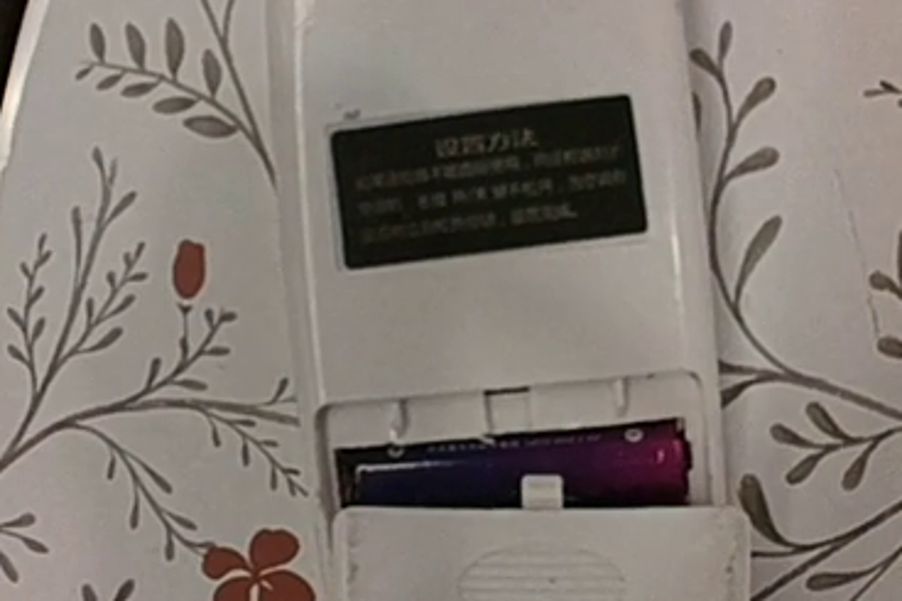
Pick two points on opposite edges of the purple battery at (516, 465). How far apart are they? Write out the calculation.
Actual size ≈ 4.5 cm
Edge pixels: (336, 468), (689, 463)
Apparent size = √((689 − 336)² + (468 − 463)²) = 353 px
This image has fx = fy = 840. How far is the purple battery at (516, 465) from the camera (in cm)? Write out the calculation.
Depth = focal length × actual size ÷ apparent size = 840 × 4.5 ÷ 353 = 10.7 cm
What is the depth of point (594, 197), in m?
0.100
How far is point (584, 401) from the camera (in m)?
0.102
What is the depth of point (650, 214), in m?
0.100
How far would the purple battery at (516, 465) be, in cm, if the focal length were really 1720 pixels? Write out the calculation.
Depth = focal length × actual size ÷ apparent size = 1720 × 4.5 ÷ 353 = 21.9 cm
